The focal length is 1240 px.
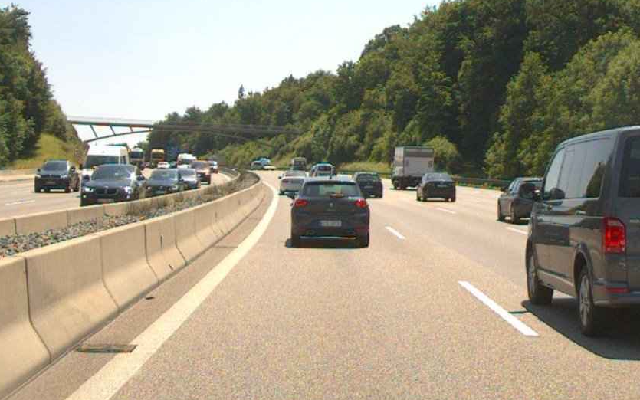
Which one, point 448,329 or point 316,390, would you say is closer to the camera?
point 316,390

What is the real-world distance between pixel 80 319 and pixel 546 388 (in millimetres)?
4546

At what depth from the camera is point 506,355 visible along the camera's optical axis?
34.9 feet

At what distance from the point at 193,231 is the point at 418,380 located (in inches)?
551

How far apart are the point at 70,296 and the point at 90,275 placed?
1.06m

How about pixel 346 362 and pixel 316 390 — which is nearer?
pixel 316 390

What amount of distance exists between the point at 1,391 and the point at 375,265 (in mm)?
13329

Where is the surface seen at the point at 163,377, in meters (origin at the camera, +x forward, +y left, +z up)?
(9.43, 1.18, -1.28)

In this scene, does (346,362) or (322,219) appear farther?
(322,219)

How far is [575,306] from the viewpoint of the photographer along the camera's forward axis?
13.5 m

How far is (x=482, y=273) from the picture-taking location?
1973 cm

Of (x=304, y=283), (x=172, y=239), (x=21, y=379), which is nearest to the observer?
(x=21, y=379)

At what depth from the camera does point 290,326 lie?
12.6 m

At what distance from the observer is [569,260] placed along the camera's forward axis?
1294cm

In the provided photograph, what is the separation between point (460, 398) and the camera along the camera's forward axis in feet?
28.3

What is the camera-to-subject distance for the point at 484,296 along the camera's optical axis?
15.8 m

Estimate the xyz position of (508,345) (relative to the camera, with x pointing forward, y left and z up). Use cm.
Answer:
(1131, -173, -127)

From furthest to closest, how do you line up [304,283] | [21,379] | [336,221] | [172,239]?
[336,221], [172,239], [304,283], [21,379]

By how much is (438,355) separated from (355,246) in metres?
16.2

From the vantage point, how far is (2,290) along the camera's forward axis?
9026 millimetres

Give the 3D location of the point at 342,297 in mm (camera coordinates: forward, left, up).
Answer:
(15773, -299, -1180)

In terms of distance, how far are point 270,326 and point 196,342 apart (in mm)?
1338

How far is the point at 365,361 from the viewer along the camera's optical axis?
10317 mm
